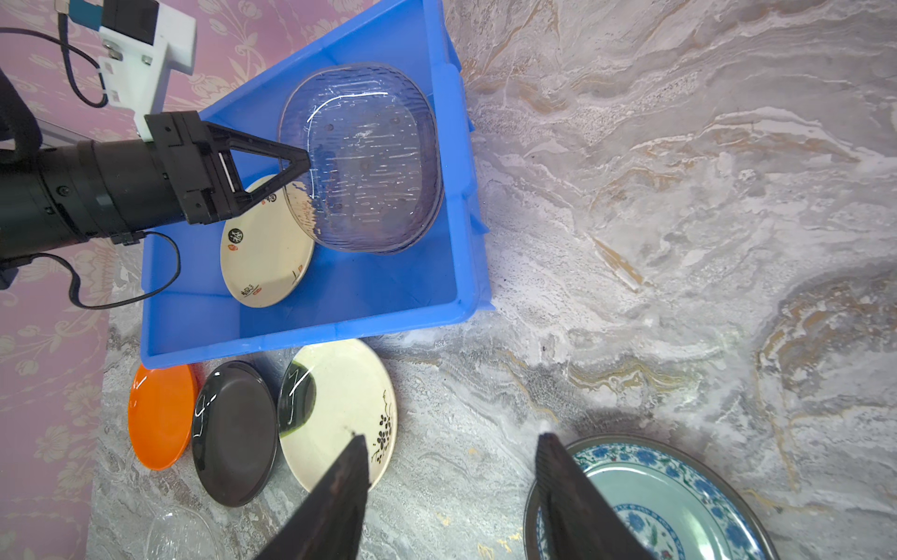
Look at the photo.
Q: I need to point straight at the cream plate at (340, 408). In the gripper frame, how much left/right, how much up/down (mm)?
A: Left: 117 millimeters and down: 179 millimeters
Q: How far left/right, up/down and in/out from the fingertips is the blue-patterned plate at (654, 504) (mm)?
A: Right: 144 millimeters, down: 146 millimeters and forward: 69 millimeters
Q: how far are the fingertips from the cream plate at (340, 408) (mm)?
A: 276 millimeters
